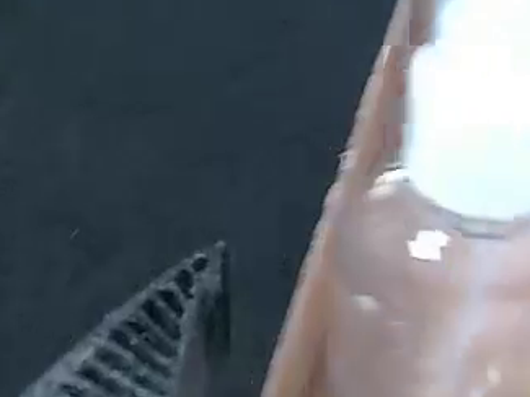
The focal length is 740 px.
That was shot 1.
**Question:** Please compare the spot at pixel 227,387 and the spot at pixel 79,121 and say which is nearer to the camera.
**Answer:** The spot at pixel 227,387.

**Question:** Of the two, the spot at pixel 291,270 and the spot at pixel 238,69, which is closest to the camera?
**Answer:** Pretty sure it's the spot at pixel 291,270.

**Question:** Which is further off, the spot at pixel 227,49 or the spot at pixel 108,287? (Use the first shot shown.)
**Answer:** It would be the spot at pixel 227,49.

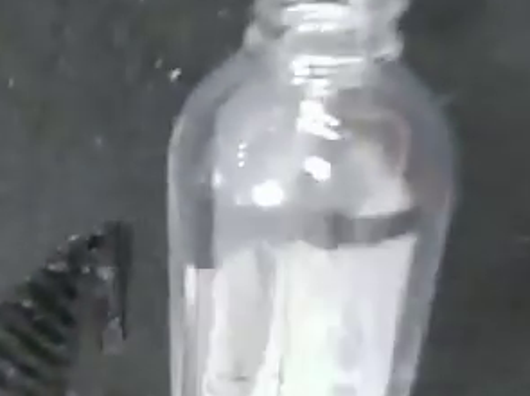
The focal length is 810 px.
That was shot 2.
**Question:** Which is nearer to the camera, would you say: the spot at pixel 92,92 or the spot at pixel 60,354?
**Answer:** It's the spot at pixel 60,354.

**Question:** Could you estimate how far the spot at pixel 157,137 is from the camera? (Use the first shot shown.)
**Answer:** Looks like 23.5 centimeters.

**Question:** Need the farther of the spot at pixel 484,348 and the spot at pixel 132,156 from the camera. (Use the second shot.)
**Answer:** The spot at pixel 484,348 is further.

